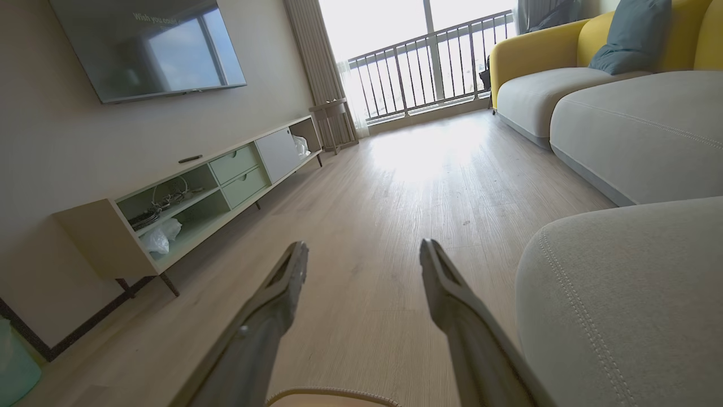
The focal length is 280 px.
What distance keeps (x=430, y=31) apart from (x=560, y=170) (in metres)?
2.27

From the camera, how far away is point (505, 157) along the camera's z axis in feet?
5.04

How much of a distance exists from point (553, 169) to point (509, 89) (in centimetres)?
82.6

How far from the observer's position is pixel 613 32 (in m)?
1.28

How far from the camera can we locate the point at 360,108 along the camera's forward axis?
3.20 m

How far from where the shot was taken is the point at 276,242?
141.5cm

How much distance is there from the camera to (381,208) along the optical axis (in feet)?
4.63

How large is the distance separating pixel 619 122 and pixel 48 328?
2113 mm

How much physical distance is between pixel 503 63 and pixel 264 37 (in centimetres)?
201.7

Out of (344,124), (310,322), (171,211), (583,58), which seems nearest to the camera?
(310,322)

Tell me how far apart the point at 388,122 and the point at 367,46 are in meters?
0.84

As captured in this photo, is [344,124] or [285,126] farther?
[344,124]

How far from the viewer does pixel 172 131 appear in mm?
1580

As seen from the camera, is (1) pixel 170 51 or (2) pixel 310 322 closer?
(2) pixel 310 322

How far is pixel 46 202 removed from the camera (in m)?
1.05

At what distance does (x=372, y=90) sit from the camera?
10.593 feet

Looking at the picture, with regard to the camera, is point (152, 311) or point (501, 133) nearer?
point (152, 311)

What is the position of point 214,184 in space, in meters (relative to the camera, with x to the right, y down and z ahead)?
(-0.750, -0.093, 1.437)

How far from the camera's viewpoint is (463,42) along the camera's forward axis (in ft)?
9.28

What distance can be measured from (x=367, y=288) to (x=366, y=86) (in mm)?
2821

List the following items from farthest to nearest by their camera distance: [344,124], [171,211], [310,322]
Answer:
[344,124] → [171,211] → [310,322]

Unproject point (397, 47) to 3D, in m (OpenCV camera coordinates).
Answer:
(0.394, -1.660, 2.982)

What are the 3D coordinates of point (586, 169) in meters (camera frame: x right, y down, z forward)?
(0.843, -0.125, 1.032)
